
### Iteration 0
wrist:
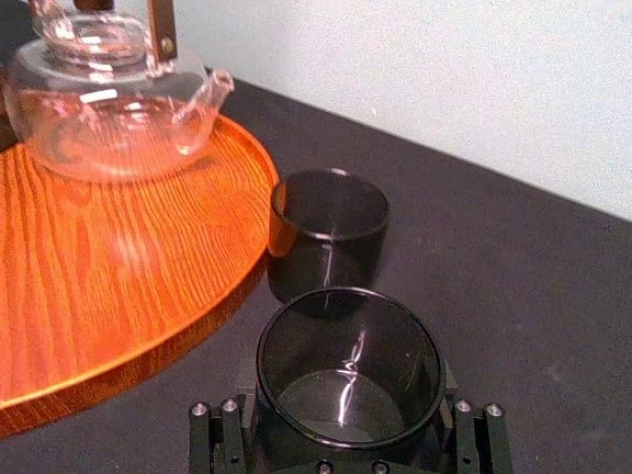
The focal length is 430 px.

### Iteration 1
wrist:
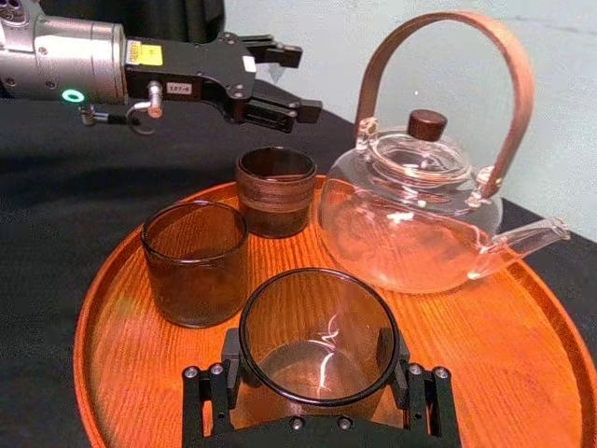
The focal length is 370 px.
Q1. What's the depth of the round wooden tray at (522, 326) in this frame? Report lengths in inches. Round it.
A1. From the viewpoint of this photo, the round wooden tray at (522, 326) is 10 inches away.

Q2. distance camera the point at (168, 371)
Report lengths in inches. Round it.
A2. In this image, the depth of the point at (168, 371) is roughly 9 inches.

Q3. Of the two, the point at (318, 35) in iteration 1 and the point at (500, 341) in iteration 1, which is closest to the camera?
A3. Of the point at (318, 35) in iteration 1 and the point at (500, 341) in iteration 1, the one in front from the camera's view is the point at (500, 341) in iteration 1.

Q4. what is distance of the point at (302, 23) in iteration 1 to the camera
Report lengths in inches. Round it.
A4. The point at (302, 23) in iteration 1 sits 26 inches from the camera.

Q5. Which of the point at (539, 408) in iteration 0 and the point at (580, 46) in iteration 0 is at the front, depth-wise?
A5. Of the point at (539, 408) in iteration 0 and the point at (580, 46) in iteration 0, the lower depth value goes to the point at (539, 408) in iteration 0.

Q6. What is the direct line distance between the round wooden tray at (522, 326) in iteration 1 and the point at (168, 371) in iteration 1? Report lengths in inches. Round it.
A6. Measured point to point, the round wooden tray at (522, 326) in iteration 1 and the point at (168, 371) in iteration 1 are 10 inches apart.

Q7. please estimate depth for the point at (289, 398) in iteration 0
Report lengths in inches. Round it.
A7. The point at (289, 398) in iteration 0 appears at a camera distance of 7 inches.

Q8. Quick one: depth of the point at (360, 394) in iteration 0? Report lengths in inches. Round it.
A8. The picture puts the point at (360, 394) in iteration 0 at a depth of 7 inches.

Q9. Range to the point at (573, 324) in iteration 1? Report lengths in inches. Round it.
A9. Relative to the camera, the point at (573, 324) in iteration 1 sits at a depth of 10 inches.

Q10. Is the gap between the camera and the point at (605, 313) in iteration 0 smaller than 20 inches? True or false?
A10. true

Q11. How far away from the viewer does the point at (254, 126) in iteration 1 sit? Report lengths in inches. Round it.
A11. The point at (254, 126) in iteration 1 lies at roughly 23 inches from the camera.

